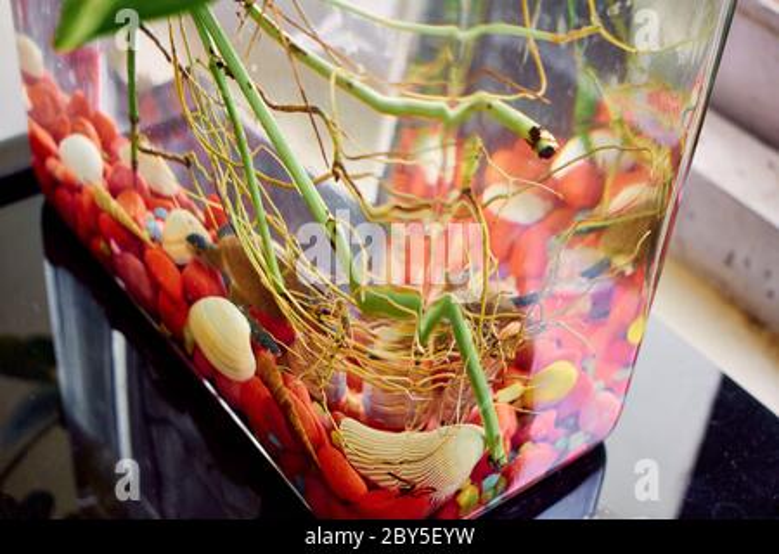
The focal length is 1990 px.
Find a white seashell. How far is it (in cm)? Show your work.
Location: (414, 456)
Endpoints: (345, 450), (478, 459)
Size in the image = sqrt((478 - 345)**2 + (459 - 450)**2) = 133 px
Real size ~ 3.8 cm
Depth = focal length * real size / size in the image = 1990 * 3.8 / 133 = 56.9 cm
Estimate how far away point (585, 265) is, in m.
0.574
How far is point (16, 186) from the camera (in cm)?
74.9
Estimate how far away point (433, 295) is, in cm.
53.9
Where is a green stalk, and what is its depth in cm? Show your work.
Location: (279, 142)
Endpoints: (199, 7), (359, 284)
Size in the image = sqrt((359 - 199)**2 + (284 - 7)**2) = 320 px
Real size ~ 8.7 cm
Depth = focal length * real size / size in the image = 1990 * 8.7 / 320 = 54.1 cm
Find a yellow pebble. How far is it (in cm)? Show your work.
Location: (551, 385)
Endpoints: (525, 404), (575, 366)
Size in the image = sqrt((575 - 525)**2 + (404 - 366)**2) = 63 px
Real size ~ 1.9 cm
Depth = focal length * real size / size in the image = 1990 * 1.9 / 63 = 60.0 cm
